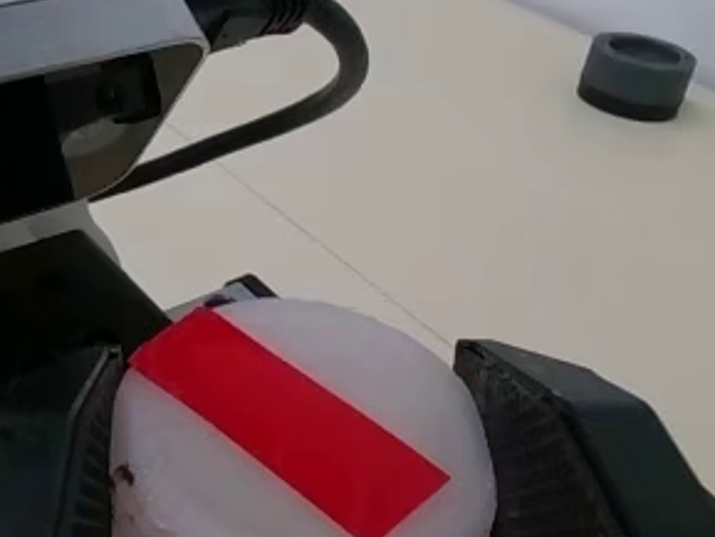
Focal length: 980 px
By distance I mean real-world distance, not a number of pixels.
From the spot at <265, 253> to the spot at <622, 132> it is 28.9 cm.
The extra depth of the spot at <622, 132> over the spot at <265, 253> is 19.3 cm.
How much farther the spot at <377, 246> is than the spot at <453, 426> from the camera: 36.3 cm.
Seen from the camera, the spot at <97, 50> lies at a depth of 11.6 cm.
